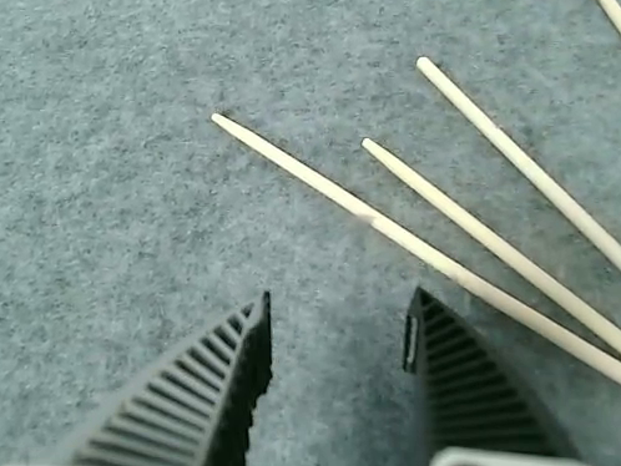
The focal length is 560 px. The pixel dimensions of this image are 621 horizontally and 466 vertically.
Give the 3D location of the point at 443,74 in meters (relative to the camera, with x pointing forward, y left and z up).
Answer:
(0.237, -0.057, 0.068)

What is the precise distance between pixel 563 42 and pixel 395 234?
117mm

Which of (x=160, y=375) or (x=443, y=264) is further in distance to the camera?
(x=443, y=264)

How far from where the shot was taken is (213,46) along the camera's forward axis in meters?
0.264

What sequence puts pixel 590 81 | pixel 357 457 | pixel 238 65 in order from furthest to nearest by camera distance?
pixel 238 65, pixel 590 81, pixel 357 457

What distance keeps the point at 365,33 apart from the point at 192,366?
19.7 cm

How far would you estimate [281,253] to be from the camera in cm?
20.8

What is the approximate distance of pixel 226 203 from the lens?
0.725ft

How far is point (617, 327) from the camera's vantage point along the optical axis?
18.1 cm

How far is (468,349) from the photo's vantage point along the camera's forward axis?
10.3cm

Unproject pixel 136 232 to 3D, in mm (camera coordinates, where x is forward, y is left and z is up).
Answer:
(221, 68, 0)

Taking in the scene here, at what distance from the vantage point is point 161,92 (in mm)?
254

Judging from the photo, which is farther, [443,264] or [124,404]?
[443,264]

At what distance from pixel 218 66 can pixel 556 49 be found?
14.8 centimetres

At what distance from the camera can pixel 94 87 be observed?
26.2 centimetres

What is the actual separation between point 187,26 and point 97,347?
159 millimetres

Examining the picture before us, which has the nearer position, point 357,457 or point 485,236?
point 357,457

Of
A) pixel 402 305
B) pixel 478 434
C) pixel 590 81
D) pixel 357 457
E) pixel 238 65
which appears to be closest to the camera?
pixel 478 434

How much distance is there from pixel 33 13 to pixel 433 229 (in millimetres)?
240

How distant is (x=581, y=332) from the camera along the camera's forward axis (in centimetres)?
18.1

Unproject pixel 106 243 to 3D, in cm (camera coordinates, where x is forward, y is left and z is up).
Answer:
(22.0, 7.9, -0.4)

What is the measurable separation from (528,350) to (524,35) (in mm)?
140

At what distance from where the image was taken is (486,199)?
207 mm
